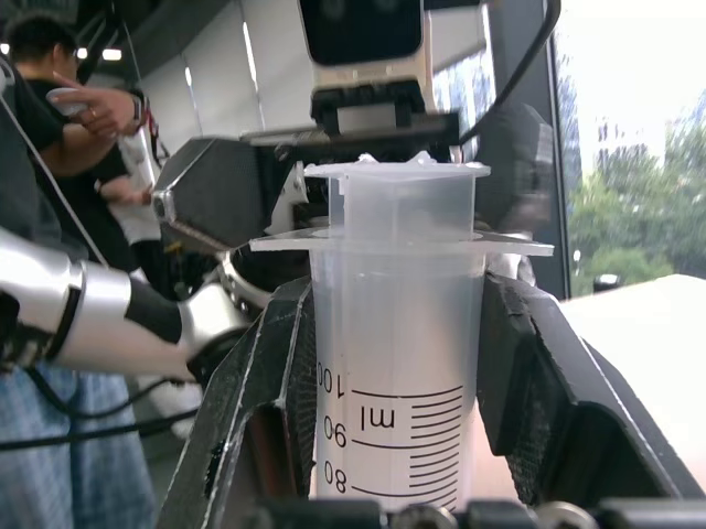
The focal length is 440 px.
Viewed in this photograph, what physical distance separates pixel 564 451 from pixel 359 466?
42 mm

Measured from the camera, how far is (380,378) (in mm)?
83

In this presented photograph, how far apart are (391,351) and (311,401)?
0.70 inches

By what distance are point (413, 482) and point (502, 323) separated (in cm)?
3.9

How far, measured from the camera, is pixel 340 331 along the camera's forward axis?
0.085m

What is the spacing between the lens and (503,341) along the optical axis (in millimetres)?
75

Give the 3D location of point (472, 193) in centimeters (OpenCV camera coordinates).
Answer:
(2.4, -1.3, 8.2)

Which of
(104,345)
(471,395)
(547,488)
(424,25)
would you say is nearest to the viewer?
(547,488)

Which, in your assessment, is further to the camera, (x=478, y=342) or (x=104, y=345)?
(x=104, y=345)

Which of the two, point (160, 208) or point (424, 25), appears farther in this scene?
point (424, 25)

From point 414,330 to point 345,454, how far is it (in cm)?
3.1

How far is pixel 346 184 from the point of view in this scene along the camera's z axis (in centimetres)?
8.0

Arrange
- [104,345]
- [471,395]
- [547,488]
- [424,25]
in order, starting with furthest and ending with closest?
[104,345], [424,25], [471,395], [547,488]

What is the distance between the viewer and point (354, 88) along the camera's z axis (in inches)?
6.05

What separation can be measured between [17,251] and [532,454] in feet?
0.916

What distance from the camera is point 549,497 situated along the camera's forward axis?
0.210ft

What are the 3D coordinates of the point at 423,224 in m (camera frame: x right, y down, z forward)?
(0.014, -0.007, 0.079)

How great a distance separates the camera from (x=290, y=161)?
140 millimetres

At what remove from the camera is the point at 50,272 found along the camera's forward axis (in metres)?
0.251

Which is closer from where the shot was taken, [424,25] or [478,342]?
[478,342]

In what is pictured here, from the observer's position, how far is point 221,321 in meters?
0.286

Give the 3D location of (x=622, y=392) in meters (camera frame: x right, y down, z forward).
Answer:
(0.039, 0.018, 0.060)

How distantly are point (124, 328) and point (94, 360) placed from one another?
0.086 ft
